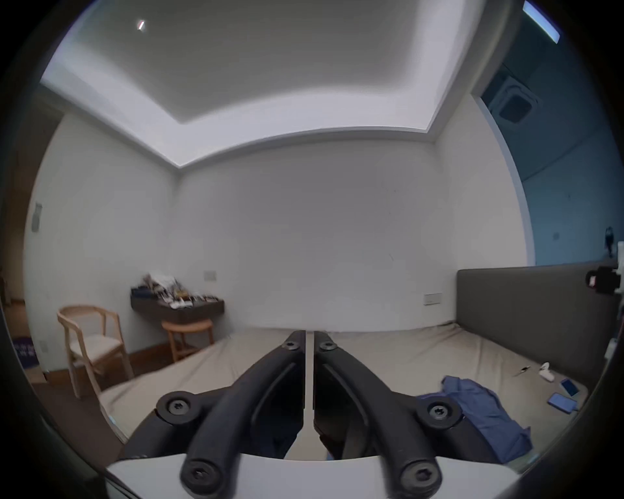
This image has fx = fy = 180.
Operator: As seen in the photo, which lies farther from the camera: the surface at 188,172 or the surface at 243,249?
Robot: the surface at 188,172
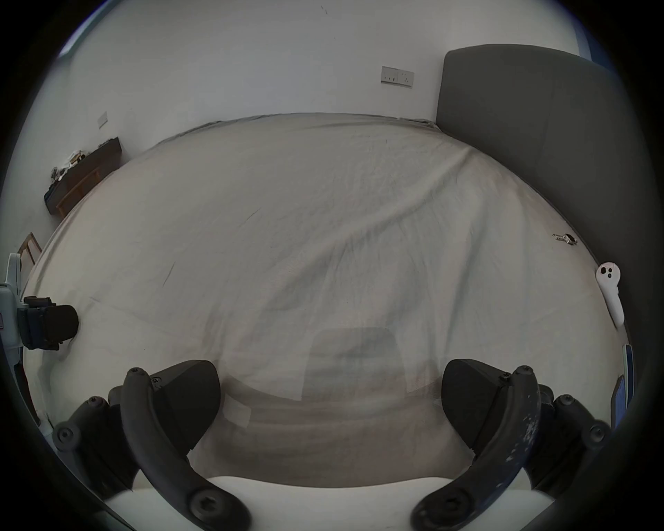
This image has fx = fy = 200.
Operator: As seen in the photo, which lies farther from the camera: the surface at 337,399 or the surface at 328,210?
Robot: the surface at 328,210
